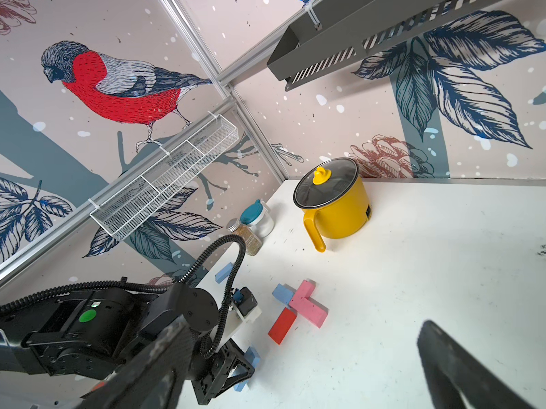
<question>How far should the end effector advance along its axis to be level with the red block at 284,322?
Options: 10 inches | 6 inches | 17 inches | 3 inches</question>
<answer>10 inches</answer>
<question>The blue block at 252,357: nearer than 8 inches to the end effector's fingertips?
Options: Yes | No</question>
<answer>No</answer>
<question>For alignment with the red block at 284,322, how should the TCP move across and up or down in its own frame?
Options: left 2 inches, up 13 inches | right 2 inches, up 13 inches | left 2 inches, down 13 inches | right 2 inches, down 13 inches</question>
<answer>left 2 inches, down 13 inches</answer>
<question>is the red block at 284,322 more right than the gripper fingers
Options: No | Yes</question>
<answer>No</answer>
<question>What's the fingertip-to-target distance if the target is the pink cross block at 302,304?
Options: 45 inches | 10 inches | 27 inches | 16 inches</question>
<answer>16 inches</answer>
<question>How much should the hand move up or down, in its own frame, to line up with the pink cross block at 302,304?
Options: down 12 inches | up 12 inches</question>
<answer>down 12 inches</answer>
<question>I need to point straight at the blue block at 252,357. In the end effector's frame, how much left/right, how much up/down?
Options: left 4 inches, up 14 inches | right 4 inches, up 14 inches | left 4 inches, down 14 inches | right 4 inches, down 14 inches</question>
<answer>left 4 inches, down 14 inches</answer>
